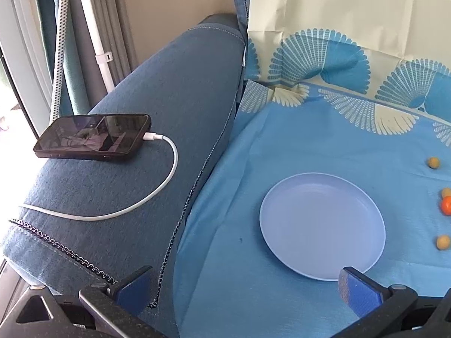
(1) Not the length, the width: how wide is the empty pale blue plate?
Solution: 19.4 centimetres.
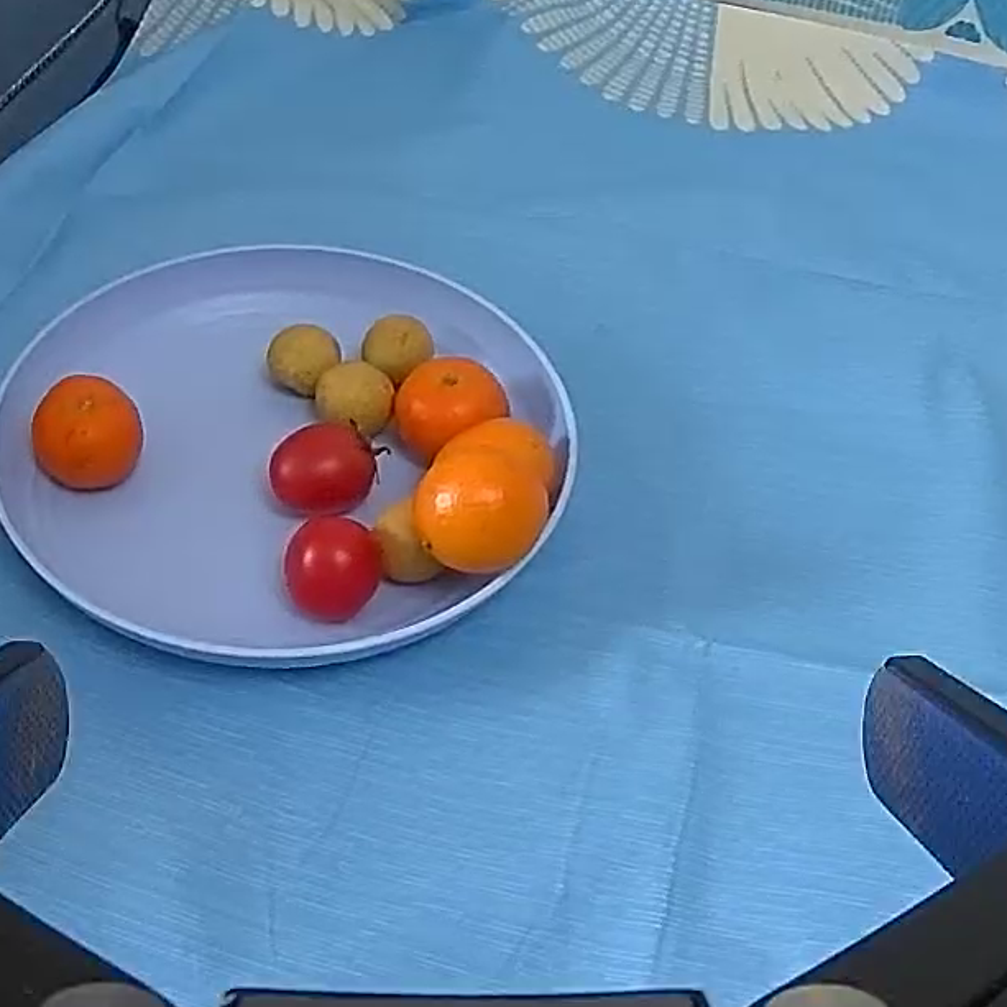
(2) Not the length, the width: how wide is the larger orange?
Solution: 3.7 centimetres.
